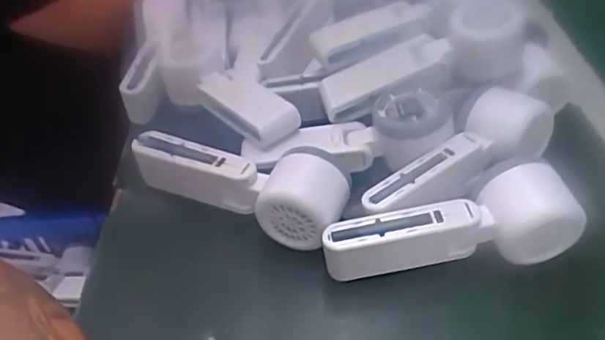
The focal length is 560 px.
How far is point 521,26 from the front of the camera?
1.407 ft

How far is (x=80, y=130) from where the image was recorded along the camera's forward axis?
59.8cm

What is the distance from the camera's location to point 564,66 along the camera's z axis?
0.467 m

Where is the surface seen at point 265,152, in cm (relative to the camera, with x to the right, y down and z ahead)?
(-2.8, -1.3, 42.4)

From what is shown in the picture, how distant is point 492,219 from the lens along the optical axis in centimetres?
36.5

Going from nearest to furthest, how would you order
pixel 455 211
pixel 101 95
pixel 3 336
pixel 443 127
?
pixel 3 336 → pixel 455 211 → pixel 443 127 → pixel 101 95

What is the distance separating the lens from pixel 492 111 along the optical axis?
1.355ft

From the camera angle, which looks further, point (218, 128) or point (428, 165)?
point (218, 128)

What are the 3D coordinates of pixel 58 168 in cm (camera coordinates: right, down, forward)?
(-30.5, -0.1, 69.7)

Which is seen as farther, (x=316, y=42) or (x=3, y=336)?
(x=316, y=42)

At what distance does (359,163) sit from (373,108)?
0.147 feet

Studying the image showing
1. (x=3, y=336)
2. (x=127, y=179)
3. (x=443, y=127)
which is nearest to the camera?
(x=3, y=336)

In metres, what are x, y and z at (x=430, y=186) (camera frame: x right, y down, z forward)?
(0.088, 0.011, 0.383)

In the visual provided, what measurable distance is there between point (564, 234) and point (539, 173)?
0.041 meters

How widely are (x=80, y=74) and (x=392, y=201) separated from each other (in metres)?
0.328

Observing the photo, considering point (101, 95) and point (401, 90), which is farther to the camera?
point (101, 95)

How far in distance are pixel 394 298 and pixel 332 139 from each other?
126 millimetres

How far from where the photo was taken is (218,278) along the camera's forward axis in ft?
1.323

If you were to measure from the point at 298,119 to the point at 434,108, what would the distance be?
4.03 inches

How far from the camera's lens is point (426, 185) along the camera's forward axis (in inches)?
15.14

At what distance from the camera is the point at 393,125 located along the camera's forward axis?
409 millimetres

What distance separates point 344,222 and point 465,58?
15.8 cm

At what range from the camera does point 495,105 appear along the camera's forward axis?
1.364ft
